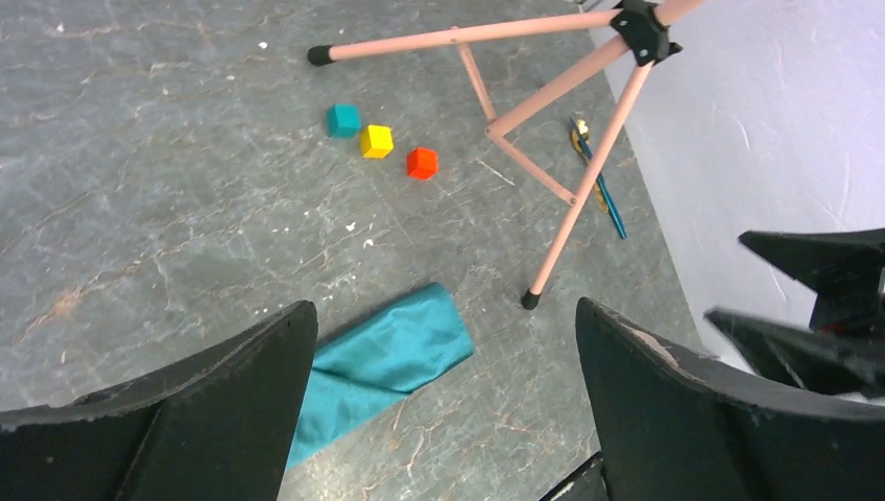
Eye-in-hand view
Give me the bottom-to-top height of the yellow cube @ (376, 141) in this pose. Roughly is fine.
26 mm.

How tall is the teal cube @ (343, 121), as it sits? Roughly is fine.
26 mm.

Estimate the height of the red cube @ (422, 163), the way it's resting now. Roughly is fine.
26 mm.

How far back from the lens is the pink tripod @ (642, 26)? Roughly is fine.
381 mm.

